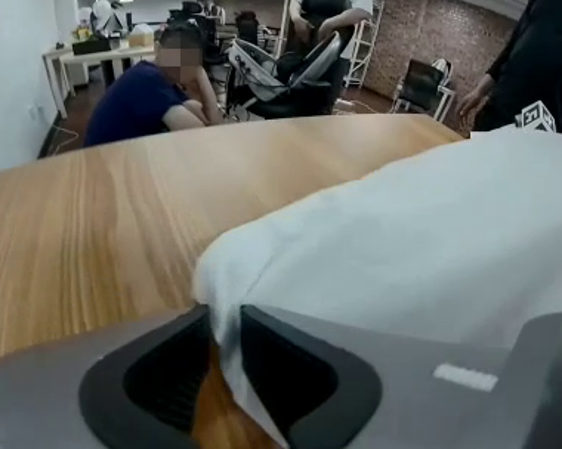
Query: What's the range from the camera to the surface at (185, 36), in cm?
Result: 61.5
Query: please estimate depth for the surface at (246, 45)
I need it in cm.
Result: 118.3
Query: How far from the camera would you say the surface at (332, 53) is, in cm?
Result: 107.5
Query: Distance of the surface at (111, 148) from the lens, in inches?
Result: 7.7
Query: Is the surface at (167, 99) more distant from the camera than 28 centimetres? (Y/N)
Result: Y
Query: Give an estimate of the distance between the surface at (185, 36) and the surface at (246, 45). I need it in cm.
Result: 74.2
